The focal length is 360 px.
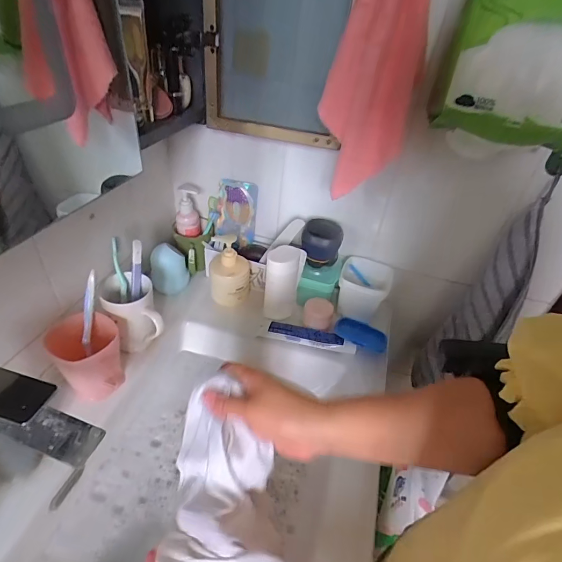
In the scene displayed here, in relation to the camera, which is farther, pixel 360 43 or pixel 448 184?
pixel 448 184

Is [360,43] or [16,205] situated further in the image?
[16,205]

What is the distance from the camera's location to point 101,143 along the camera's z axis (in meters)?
0.747

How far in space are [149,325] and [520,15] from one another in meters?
0.667

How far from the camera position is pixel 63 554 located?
0.434 meters

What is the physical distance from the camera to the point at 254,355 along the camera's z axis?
0.652 m

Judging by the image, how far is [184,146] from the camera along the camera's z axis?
663mm

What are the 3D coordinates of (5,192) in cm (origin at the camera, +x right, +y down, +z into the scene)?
(-65.1, -21.0, 84.4)

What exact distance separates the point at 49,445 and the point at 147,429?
0.771ft

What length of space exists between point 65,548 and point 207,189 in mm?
613

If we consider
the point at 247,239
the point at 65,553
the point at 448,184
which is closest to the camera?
the point at 65,553

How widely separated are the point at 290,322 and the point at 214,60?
0.469 metres

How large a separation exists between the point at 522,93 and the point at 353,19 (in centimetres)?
22.6

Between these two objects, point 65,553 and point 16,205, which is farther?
point 16,205

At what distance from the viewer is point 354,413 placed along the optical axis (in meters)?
0.320

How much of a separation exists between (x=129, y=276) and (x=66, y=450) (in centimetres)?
29.3

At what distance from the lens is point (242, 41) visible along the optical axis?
2.033 feet

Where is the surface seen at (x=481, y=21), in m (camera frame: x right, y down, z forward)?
(0.240, -0.311, 0.428)

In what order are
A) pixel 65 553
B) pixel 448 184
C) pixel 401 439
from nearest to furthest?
pixel 401 439 < pixel 65 553 < pixel 448 184

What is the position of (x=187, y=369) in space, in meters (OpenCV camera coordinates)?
(-0.172, 0.162, 0.655)

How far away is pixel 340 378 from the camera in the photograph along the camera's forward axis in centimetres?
63.3

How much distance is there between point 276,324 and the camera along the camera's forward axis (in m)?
0.657

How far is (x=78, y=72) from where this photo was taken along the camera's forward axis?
1.987 feet
